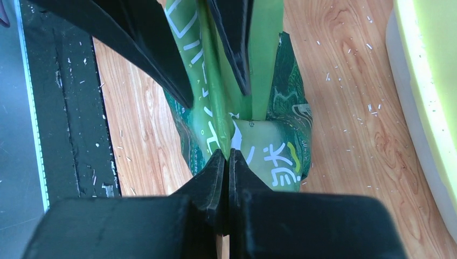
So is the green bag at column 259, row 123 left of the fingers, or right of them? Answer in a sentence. To grasp the green bag at column 259, row 123, the jaws have to slide right.
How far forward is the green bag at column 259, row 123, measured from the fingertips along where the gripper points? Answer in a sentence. In the pointing direction, the distance still to close between the jaws and the green bag at column 259, row 123 is 2.8 centimetres.
